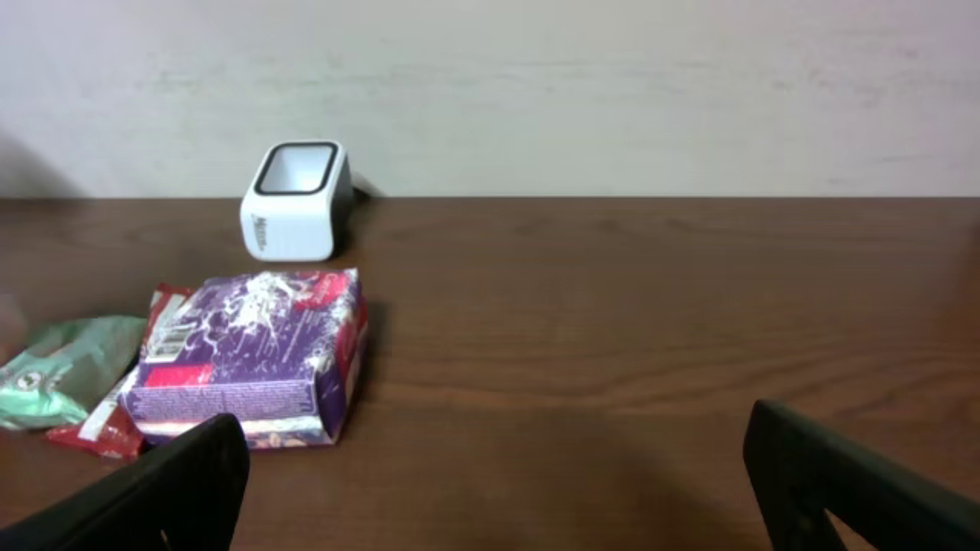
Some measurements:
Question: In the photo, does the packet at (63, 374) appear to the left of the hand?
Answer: yes

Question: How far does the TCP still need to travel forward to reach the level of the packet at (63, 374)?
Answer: The packet at (63, 374) is 17.3 cm ahead.

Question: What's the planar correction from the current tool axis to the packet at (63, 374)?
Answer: Shift 25.8 cm left and 10.9 cm down.

